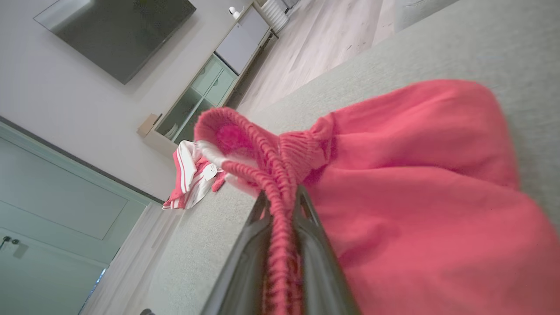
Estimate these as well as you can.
camera proximity the spot at pixel (245, 34) vs the spot at pixel (220, 150) = The spot at pixel (220, 150).
Euclidean distance the spot at pixel (187, 149) to the spot at pixel (146, 121) = 1.81 m.
the spot at pixel (91, 195) camera distance = 2.14 m.
the spot at pixel (511, 90)-the spot at pixel (187, 149) closer to camera = The spot at pixel (511, 90).
far object the spot at pixel (230, 35) vs the spot at pixel (146, 121) = The spot at pixel (230, 35).
